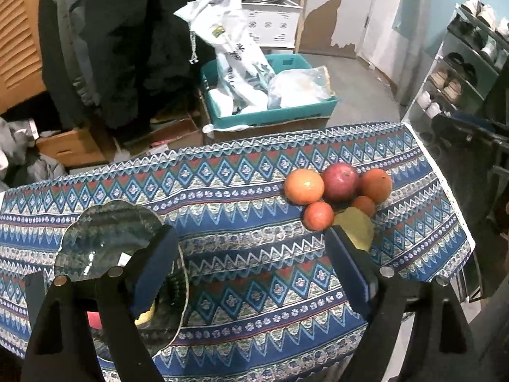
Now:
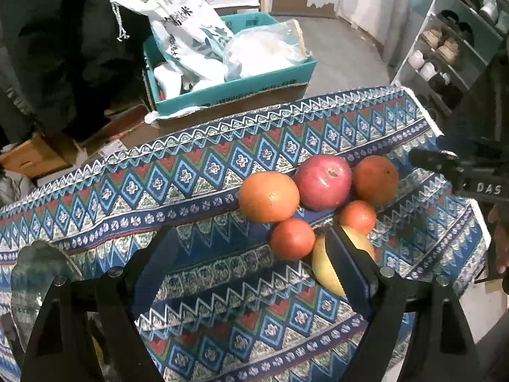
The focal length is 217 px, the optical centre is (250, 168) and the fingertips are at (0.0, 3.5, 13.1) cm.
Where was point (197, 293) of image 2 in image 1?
[250, 249]
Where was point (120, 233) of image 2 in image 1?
[196, 201]
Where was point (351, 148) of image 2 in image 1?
[359, 164]
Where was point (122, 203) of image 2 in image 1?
[198, 181]
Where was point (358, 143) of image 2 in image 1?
[365, 162]
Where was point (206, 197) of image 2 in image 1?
[259, 185]
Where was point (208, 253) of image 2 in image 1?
[259, 222]
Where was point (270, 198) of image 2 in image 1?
[306, 185]
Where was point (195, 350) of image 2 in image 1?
[244, 292]
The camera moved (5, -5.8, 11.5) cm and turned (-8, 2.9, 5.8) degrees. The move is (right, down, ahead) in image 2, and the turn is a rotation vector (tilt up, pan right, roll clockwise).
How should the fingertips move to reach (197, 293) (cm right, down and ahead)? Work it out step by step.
In image 1: (250, 249)
Lens distortion: too large to triangulate
Depth ≈ 19.7 cm
Right of the camera ≈ -5.6 cm
Down from the camera ≈ 13.2 cm
From the fingertips = (right, down, depth) - fingertips = (-5.6, 13.2, 19.7) - (0.0, 3.5, 13.1) = (-5.6, 9.7, 6.6) cm
Would the fingertips close on that exact spot? no
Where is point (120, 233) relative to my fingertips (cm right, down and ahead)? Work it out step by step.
In image 1: (196, 201)
Lens distortion: too large to triangulate
Depth ≈ 20.3 cm
Right of the camera ≈ -14.5 cm
Down from the camera ≈ 7.3 cm
From the fingertips = (right, down, depth) - fingertips = (-14.5, 7.3, 20.3) - (0.0, 3.5, 13.1) = (-14.5, 3.8, 7.2) cm
Would the fingertips close on that exact spot? no
